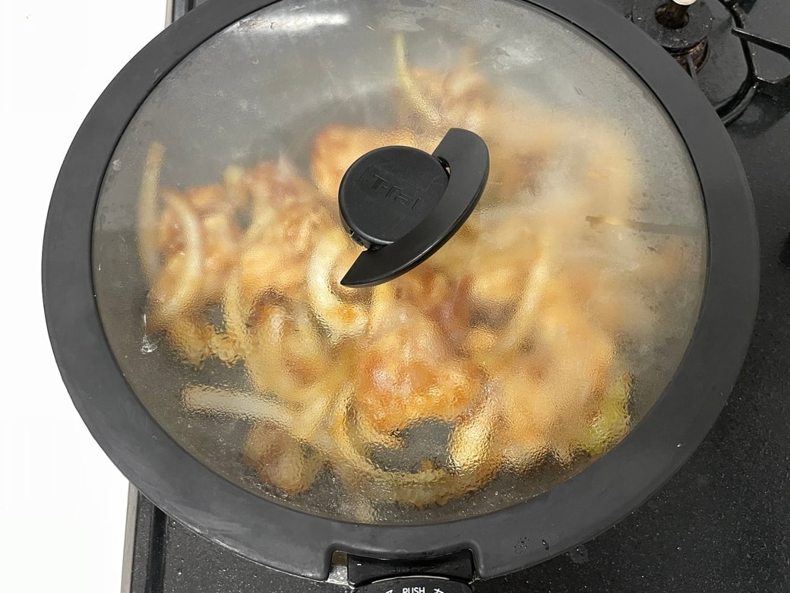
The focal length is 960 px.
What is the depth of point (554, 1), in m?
0.420
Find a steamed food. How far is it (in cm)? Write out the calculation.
Location: (430, 323)
Edges: (150, 328), (687, 272)
Size in the image = √((687 - 150)² + (328 - 272)²) = 540 px
Physical size ≈ 21.5 cm
Distance from the camera = focal length · physical size / size in the image = 960 · 21.5 / 540 = 38.2 cm
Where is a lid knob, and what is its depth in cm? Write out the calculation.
Location: (409, 202)
Edges: (341, 280), (480, 137)
Size in the image = √((480 - 341)² + (280 - 137)²) = 199 px
Physical size ≈ 7.7 cm
Distance from the camera = focal length · physical size / size in the image = 960 · 7.7 / 199 = 37.1 cm
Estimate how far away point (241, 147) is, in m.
0.410
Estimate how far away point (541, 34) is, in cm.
42.4
